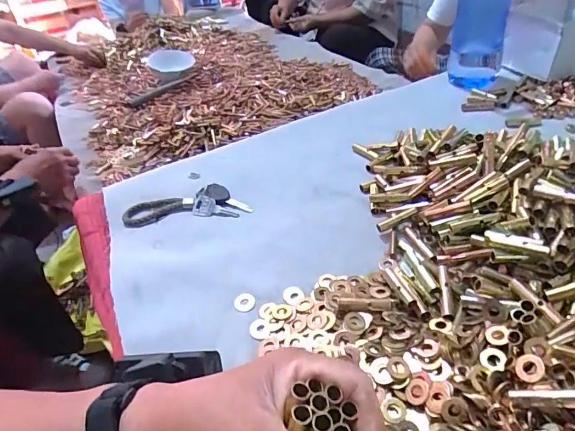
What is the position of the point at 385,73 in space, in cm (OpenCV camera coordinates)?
(32.7, -47.4, 134.0)

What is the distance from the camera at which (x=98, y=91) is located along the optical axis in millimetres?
1454

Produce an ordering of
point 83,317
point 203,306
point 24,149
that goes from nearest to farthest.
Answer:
point 203,306
point 24,149
point 83,317

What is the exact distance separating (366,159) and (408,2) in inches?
82.39

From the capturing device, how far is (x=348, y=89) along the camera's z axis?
47.11 inches

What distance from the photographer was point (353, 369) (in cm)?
22.2

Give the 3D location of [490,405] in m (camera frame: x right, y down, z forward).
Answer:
(0.128, 0.120, 0.249)

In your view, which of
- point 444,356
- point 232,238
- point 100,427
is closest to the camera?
point 100,427

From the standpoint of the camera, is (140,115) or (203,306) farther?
(140,115)

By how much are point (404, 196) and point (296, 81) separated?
88.8 centimetres

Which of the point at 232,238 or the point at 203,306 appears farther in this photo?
the point at 232,238

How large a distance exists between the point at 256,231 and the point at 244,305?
3.77 inches

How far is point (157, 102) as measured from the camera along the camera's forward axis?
1189 millimetres

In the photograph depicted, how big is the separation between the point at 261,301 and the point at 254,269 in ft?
0.132

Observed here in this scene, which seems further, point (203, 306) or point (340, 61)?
point (340, 61)

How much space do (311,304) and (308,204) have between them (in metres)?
0.137

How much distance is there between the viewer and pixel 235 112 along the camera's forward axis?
1.010 m

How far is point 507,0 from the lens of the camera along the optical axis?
1.902 ft

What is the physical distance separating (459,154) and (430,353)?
21.8 cm

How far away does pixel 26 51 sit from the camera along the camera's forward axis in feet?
5.932

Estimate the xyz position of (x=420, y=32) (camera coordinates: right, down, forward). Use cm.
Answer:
(36.5, -50.2, 109.8)

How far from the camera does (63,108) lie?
1337mm

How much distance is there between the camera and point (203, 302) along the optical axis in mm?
362
